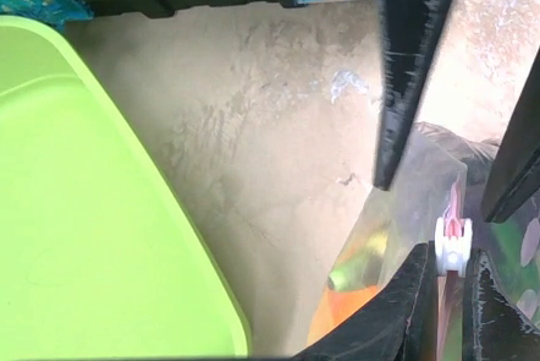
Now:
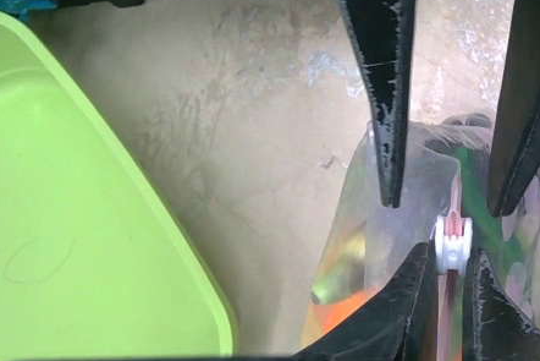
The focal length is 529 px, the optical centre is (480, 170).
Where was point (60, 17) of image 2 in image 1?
[94, 26]
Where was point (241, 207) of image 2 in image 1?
[260, 220]
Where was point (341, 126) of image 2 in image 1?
[361, 144]
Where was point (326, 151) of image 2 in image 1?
[346, 168]
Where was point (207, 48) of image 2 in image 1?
[233, 61]
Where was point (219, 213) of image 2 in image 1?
[238, 225]
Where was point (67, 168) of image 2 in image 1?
[93, 174]
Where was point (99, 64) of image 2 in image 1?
[129, 73]
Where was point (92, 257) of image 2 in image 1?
[112, 263]
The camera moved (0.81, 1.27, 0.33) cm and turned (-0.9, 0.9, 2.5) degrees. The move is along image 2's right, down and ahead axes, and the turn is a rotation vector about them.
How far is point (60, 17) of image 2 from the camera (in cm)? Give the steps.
In image 1: (94, 26)
Lens distortion: too large to triangulate
Estimated depth ≈ 45.8 cm
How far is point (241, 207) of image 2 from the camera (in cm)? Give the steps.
In image 1: (260, 220)
Lens distortion: small
With the camera's turn undone = (260, 220) rotated by (0.9, -0.9, -2.5) degrees = (253, 222)
Parallax in y = 222 - 207 = 15 px
Pixels from centre = 222 - 170 = 52 px
Depth = (focal length · move down - pixels from centre · move ahead) / parallax = (529 · 1.27 - 52 · 0.33) / 15 = (671.83 - 17.16) / 15 = 654.67 / 15 = 43.6 cm
